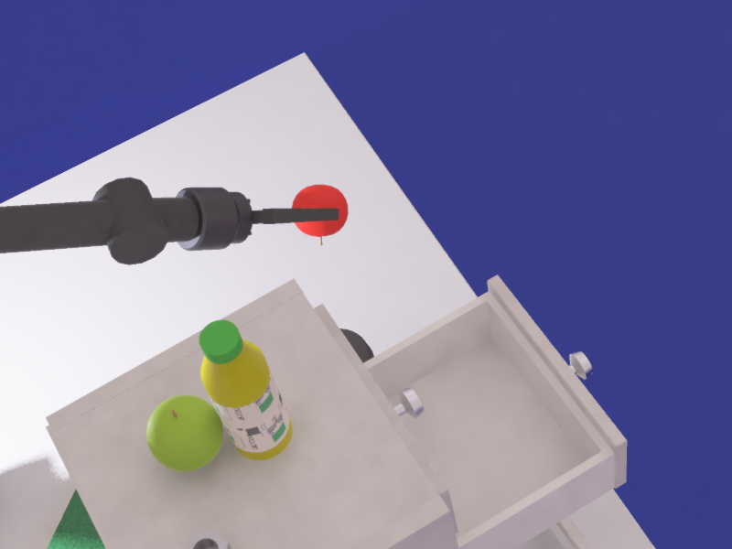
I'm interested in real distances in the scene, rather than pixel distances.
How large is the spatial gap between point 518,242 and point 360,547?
6.514 feet

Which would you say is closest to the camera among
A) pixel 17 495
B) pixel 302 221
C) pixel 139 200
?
pixel 139 200

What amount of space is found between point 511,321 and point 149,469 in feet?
1.267

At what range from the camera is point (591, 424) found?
1.292 metres

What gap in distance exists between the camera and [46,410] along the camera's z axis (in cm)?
187.4

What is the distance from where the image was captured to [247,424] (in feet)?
3.621

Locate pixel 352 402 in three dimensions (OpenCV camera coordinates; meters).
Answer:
(-0.011, 0.105, 1.175)

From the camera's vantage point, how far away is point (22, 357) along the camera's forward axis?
1.924 meters

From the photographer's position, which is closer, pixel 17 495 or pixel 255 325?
pixel 255 325

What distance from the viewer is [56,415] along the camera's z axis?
120.7 centimetres

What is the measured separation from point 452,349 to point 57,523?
2.107 ft

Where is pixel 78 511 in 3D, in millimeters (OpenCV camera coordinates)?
(-350, 288, 1744)

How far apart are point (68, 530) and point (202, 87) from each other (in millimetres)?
1836

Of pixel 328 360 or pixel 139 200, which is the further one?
pixel 139 200

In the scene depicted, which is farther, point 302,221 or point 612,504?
point 612,504

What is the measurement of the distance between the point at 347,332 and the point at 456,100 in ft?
5.437

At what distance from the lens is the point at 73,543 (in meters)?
1.721

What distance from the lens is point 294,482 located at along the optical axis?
3.751 feet

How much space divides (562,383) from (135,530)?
0.415 m

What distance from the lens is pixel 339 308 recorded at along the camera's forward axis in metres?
1.894

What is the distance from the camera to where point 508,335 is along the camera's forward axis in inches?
53.96

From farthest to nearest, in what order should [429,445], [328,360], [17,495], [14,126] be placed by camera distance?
1. [14,126]
2. [17,495]
3. [429,445]
4. [328,360]

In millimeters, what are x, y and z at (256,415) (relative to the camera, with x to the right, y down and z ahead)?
(-84, 108, 1098)
